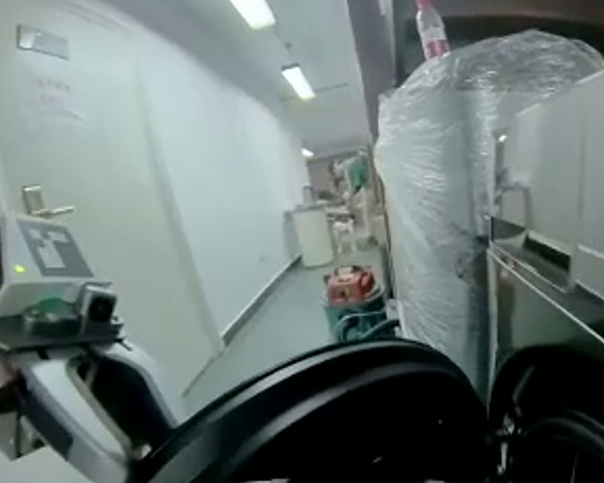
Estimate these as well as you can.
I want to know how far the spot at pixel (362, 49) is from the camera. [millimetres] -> 1436 millimetres
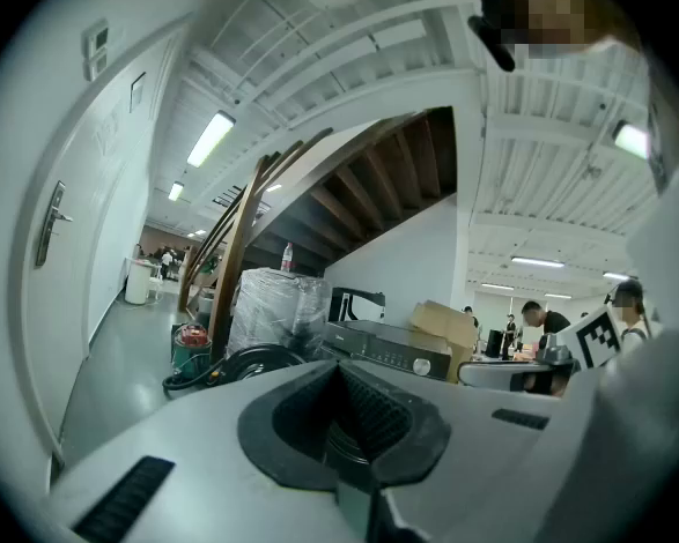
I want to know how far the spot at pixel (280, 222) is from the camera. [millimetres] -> 1657 millimetres
